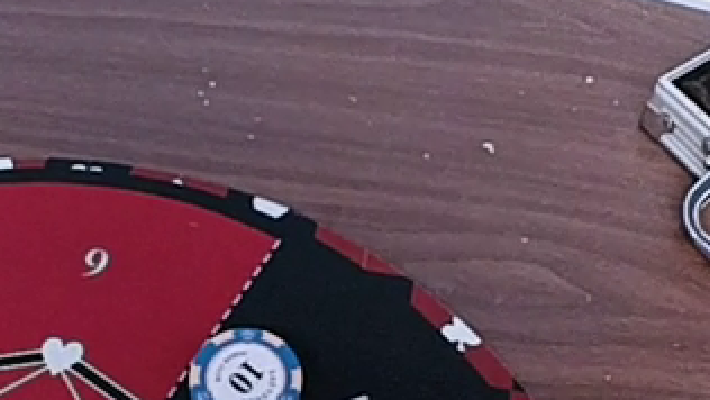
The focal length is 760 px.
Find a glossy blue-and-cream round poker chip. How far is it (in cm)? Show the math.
Location: (246, 374)
Edge pixels: (189, 383), (302, 383)
Size in the image = 302 − 189 = 113 px
Real size ≈ 4.0 cm
Distance = focal length × real size ÷ size in the image = 760 × 4.0 ÷ 113 = 26.9 cm
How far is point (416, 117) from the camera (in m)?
0.357
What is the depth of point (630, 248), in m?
0.321
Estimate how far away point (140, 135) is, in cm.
34.5
